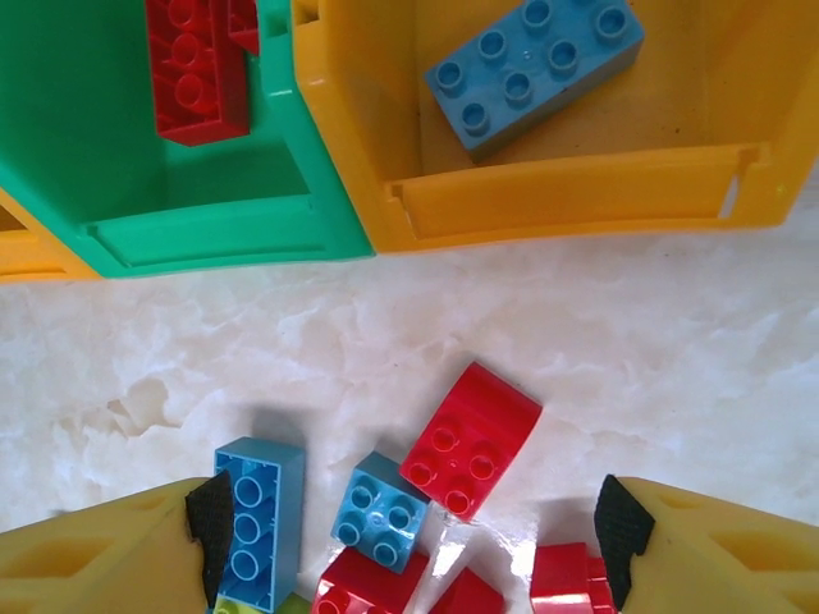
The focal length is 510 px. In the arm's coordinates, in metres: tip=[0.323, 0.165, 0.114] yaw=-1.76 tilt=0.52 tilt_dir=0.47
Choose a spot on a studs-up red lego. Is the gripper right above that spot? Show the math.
Studs-up red lego: pixel (476, 434)
Going straight down, the gripper lands at: (497, 399)
Offset right in the image ≈ -0.006 m
Offset up in the image ≈ -0.012 m
Image right, in the arm's axes = (cos(yaw), sin(yaw)) = (cos(-1.76), sin(-1.76)) = (-0.188, -0.982)
Image up, in the arm's axes = (-sin(yaw), cos(yaw)) = (0.982, -0.188)
Move = offset right * image right + offset up * image up = -0.006 * (-0.188, -0.982) + (-0.012) * (0.982, -0.188) = (-0.011, 0.008) m
Target = tip + move = (0.323, 0.165) + (-0.011, 0.008) = (0.312, 0.173) m
Length of the move = sqrt((-0.011)^2 + 0.008^2) = 0.014 m
Lined up (within 0.02 m)? 0.014 < 0.02, so yes
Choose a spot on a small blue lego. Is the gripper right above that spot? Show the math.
Small blue lego: pixel (381, 512)
Going straight down, the gripper lands at: (497, 399)
Offset right in the image ≈ -0.042 m
Offset up in the image ≈ -0.045 m
Image right, in the arm's axes = (cos(yaw), sin(yaw)) = (cos(-1.76), sin(-1.76)) = (-0.188, -0.982)
Image up, in the arm's axes = (-sin(yaw), cos(yaw)) = (0.982, -0.188)
Move = offset right * image right + offset up * image up = -0.042 * (-0.188, -0.982) + (-0.045) * (0.982, -0.188) = (-0.036, 0.050) m
Target = tip + move = (0.323, 0.165) + (-0.036, 0.050) = (0.287, 0.215) m
Length of the move = sqrt((-0.036)^2 + 0.050^2) = 0.062 m
Lined up (within 0.02 m)? 0.062 >= 0.02, so no
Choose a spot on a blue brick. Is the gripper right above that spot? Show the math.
Blue brick: pixel (553, 50)
Going straight down, the gripper lands at: (497, 399)
Offset right in the image ≈ 0.020 m
Offset up in the image ≈ 0.114 m
Image right, in the arm's axes = (cos(yaw), sin(yaw)) = (cos(-1.76), sin(-1.76)) = (-0.188, -0.982)
Image up, in the arm's axes = (-sin(yaw), cos(yaw)) = (0.982, -0.188)
Move = offset right * image right + offset up * image up = 0.020 * (-0.188, -0.982) + 0.114 * (0.982, -0.188) = (0.108, -0.041) m
Target = tip + move = (0.323, 0.165) + (0.108, -0.041) = (0.431, 0.124) m
Length of the move = sqrt(0.108^2 + (-0.041)^2) = 0.116 m
Lined up (within 0.02 m)? 0.116 >= 0.02, so no
